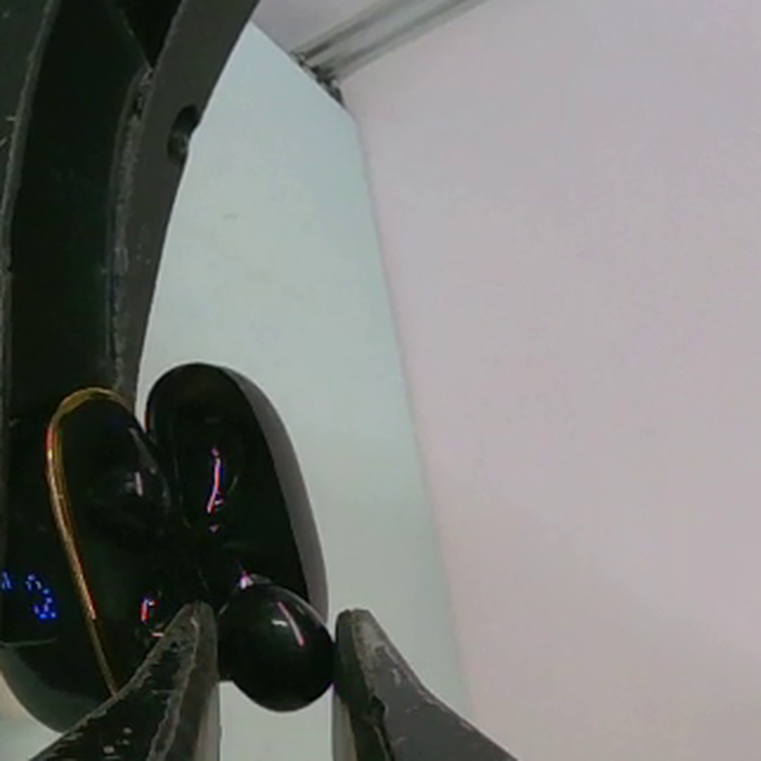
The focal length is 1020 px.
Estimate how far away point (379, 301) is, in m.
0.841
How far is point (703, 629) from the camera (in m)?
0.693
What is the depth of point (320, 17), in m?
0.912
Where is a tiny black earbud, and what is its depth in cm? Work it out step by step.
Position in the image: (275, 641)
Edges: (239, 689), (311, 607)
Span in the image = √((311 − 239)² + (689 − 607)²) = 109 px
Actual span ≈ 1.5 cm
Distance = focal length × actual span ÷ span in the image = 1020 × 1.5 ÷ 109 = 14.0 cm
